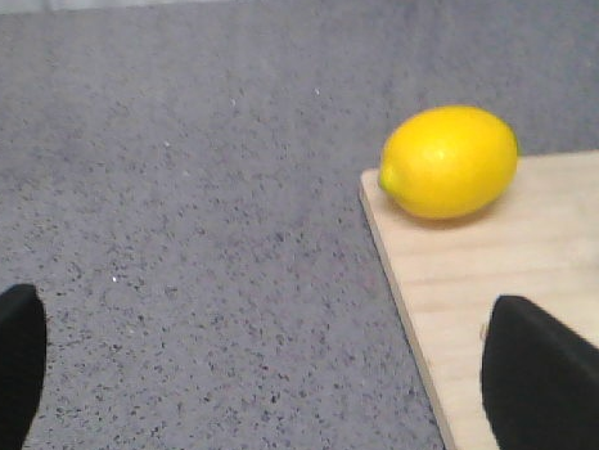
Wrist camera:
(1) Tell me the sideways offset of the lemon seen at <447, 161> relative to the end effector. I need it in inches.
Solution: right 4.1 inches
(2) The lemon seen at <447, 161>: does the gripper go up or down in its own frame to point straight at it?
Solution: down
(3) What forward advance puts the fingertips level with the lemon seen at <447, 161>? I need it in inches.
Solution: 9.2 inches
